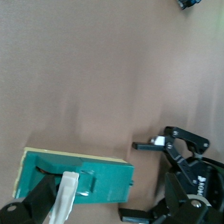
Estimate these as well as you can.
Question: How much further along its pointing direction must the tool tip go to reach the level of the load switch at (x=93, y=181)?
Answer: 21 mm

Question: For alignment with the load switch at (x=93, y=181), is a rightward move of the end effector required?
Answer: no

